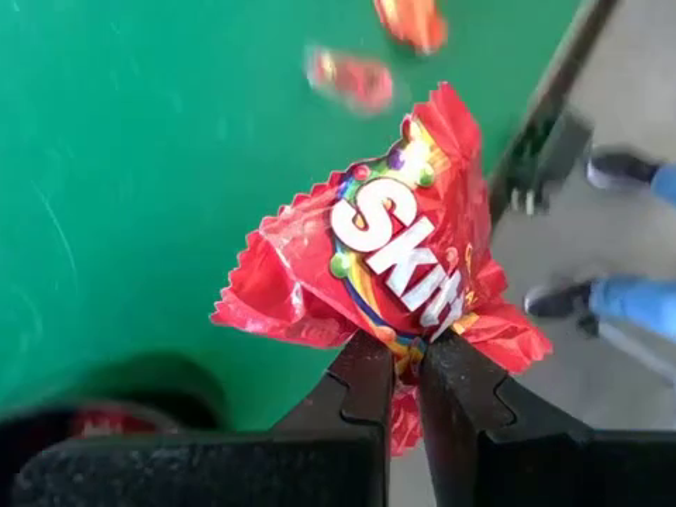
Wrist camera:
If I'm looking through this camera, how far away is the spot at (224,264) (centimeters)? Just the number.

33

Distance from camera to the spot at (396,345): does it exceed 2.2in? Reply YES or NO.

YES.

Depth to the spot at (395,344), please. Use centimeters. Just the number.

9

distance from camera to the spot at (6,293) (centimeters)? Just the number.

31

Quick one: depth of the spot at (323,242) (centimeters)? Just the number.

9

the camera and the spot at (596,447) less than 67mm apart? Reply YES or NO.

YES.

